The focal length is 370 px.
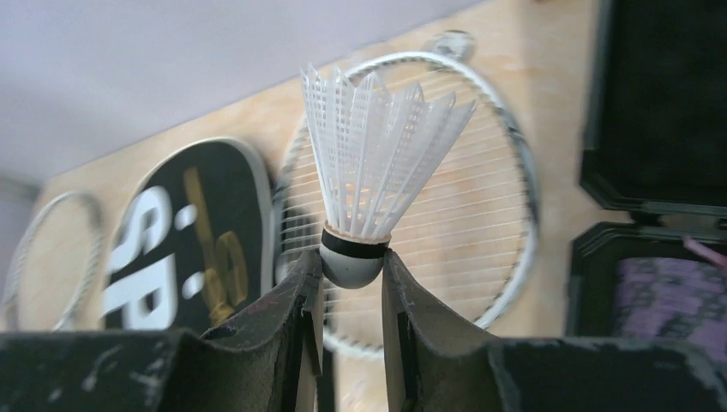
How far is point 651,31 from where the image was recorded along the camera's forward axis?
144 millimetres

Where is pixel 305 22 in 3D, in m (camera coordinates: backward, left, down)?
(-0.330, 0.052, -0.166)

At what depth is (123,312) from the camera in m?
0.37

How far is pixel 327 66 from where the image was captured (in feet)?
1.23

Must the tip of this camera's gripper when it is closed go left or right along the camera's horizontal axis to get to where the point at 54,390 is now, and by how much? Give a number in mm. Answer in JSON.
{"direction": "left", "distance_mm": 22}

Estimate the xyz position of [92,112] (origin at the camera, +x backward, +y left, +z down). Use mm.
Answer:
(-453, 336, -118)

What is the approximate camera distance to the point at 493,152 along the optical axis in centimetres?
25.9

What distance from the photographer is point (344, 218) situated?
0.13m

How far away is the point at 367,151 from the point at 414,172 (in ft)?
0.06

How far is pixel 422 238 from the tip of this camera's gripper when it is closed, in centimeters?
12.3

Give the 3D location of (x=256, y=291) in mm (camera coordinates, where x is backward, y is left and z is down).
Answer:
(-294, 85, 65)

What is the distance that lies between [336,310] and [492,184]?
14.4 centimetres

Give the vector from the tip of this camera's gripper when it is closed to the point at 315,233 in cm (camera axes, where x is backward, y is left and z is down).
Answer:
(-15.5, 3.6, -0.1)

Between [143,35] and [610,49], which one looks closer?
[610,49]

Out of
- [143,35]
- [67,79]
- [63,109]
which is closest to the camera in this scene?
[143,35]

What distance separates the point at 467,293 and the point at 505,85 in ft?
0.50

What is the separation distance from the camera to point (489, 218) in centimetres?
24.5

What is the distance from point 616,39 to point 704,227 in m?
0.08

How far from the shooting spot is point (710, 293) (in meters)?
0.13

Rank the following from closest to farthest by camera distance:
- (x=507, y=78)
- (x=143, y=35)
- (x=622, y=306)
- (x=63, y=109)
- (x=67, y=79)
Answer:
(x=622, y=306) < (x=507, y=78) < (x=143, y=35) < (x=67, y=79) < (x=63, y=109)

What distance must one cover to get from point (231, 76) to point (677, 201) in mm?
389

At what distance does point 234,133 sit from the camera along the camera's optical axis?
0.41 meters

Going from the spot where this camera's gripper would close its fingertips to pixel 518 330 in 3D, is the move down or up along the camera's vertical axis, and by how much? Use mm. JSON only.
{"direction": "down", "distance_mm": 50}

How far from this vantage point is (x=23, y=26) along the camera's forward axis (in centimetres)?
33.4

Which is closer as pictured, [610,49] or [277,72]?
[610,49]

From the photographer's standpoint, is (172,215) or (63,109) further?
(63,109)

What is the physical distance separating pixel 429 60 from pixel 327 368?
0.845 ft
